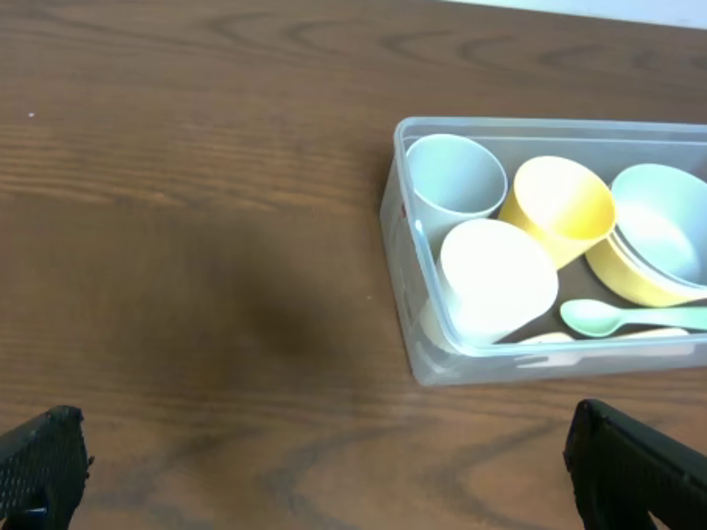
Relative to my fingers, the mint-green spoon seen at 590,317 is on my right.
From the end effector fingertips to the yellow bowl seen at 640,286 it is 39 centimeters.
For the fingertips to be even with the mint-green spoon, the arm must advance 27 centimeters.
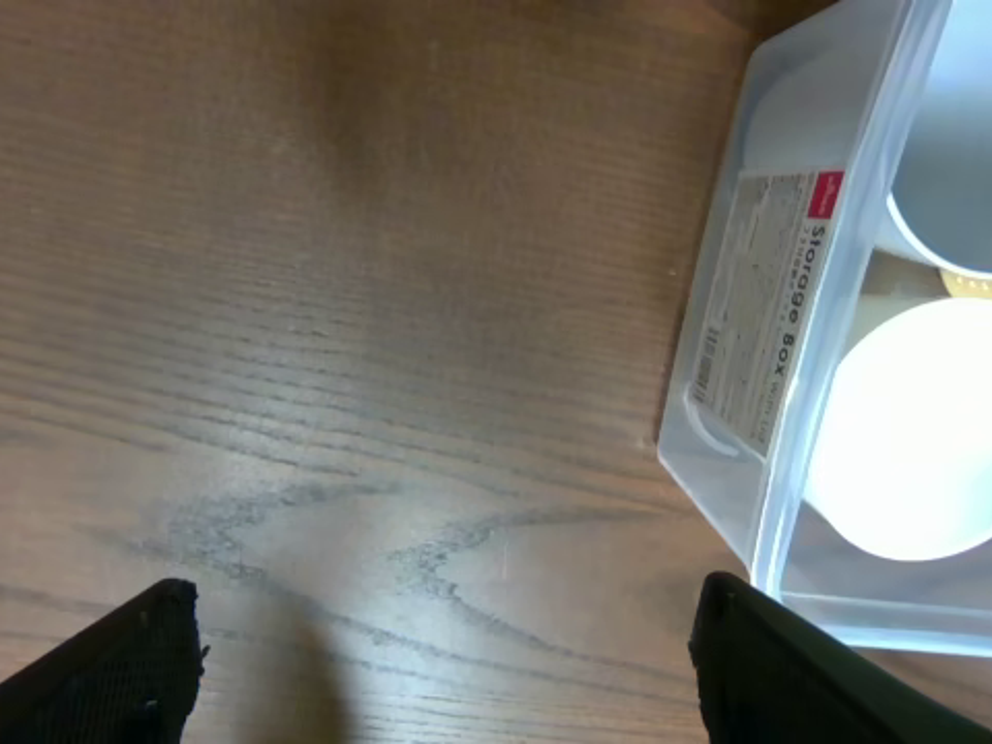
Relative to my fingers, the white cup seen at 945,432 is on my right.
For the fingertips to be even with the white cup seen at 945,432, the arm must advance 9 centimeters.
